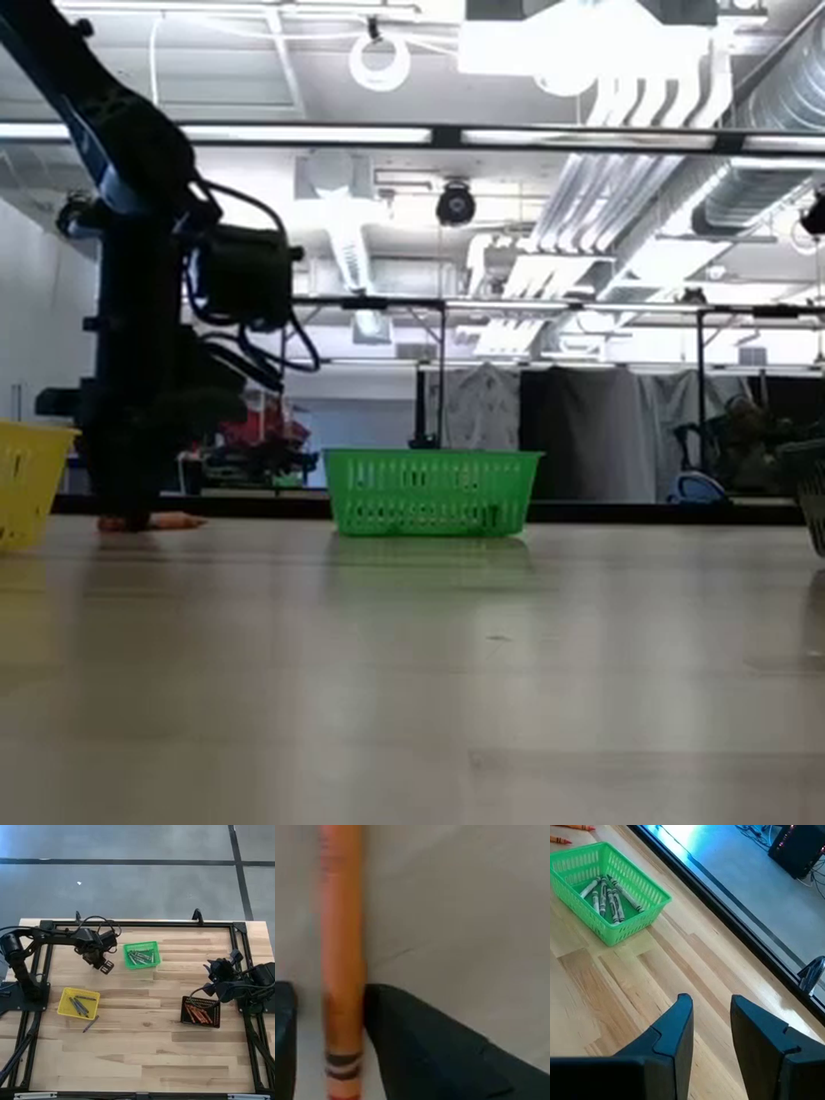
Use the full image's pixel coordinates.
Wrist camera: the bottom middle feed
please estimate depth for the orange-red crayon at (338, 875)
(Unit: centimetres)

8.8 cm

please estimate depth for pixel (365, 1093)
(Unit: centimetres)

11.4 cm

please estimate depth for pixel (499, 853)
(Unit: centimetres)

9.6 cm

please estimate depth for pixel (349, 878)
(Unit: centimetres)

8.9 cm

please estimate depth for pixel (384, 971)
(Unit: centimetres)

10.3 cm

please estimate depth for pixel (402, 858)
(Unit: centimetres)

9.4 cm

